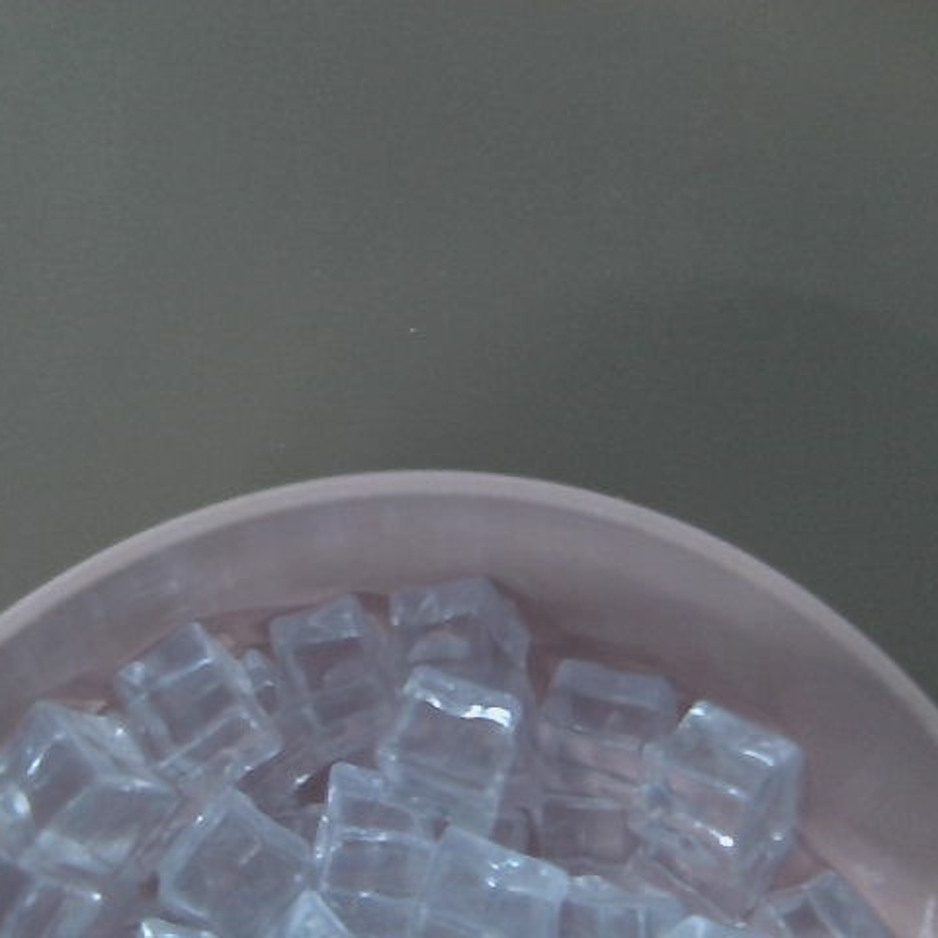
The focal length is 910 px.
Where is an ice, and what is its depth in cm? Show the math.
Position in the image: (198, 718)
Opposite edges: (155, 649), (237, 777)
Apparent size = √((237 − 155)² + (777 − 649)²) = 152 px
Physical size ≈ 2.9 cm
Depth = focal length × physical size ÷ apparent size = 910 × 2.9 ÷ 152 = 17.4 cm
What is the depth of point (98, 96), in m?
0.236
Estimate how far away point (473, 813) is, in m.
0.176
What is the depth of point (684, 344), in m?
0.241
